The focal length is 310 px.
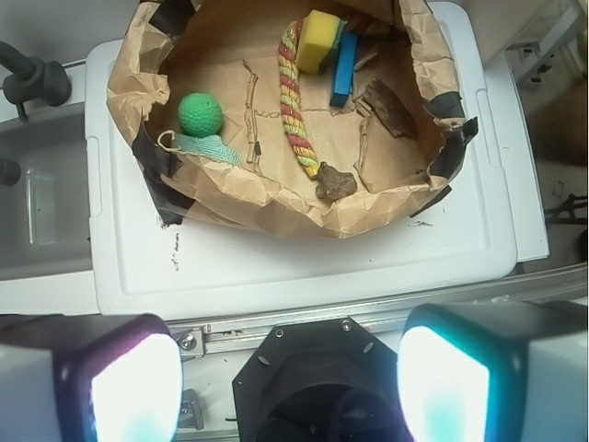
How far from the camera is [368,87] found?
0.290m

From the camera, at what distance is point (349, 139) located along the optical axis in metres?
0.301

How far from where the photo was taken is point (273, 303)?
0.292 metres

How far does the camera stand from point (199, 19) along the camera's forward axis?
282 mm

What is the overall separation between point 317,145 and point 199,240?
15.1 cm

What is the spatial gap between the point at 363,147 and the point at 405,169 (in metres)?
0.046

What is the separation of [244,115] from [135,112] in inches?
5.12

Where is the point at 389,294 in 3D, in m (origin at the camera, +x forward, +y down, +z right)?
(0.290, 0.066, 0.106)

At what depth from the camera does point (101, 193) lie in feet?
1.001

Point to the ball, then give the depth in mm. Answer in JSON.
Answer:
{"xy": [200, 112], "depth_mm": 270}

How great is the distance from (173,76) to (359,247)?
0.259 m

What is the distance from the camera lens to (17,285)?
11.92 inches

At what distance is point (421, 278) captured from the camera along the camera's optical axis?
0.949 ft

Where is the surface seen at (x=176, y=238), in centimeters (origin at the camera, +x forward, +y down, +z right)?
(30.0, 1.3, -10.3)

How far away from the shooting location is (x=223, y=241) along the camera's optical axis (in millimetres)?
298

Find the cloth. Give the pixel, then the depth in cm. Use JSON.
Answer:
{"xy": [207, 146], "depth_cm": 27.3}
